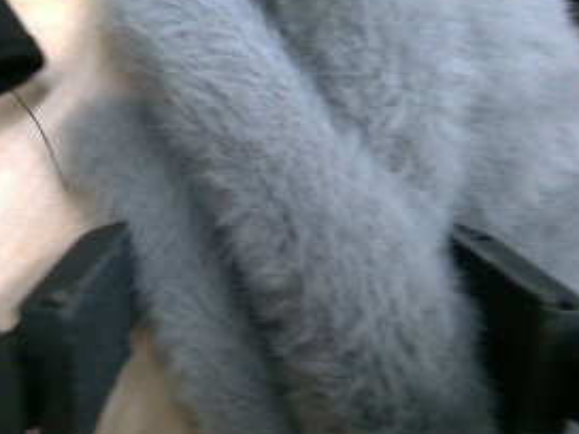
Query: So how far away from us is the mitten @ (322, 184) in this picture, in centimeters? Just the number.
Result: 9
Query: Please report the distance between the lens and point (145, 247). Give it in centimeters. Just the number.
Result: 9
Query: What's the length of the vector from the mitten @ (322, 184) to point (145, 247), in centimeters? Just the number.
Result: 4
Query: Can you tell how far point (71, 290) is from the camera, in centimeters? Just the number.
Result: 7
Query: Under 20 cm from the camera, point (482, 394)? (yes/no)
Result: Yes
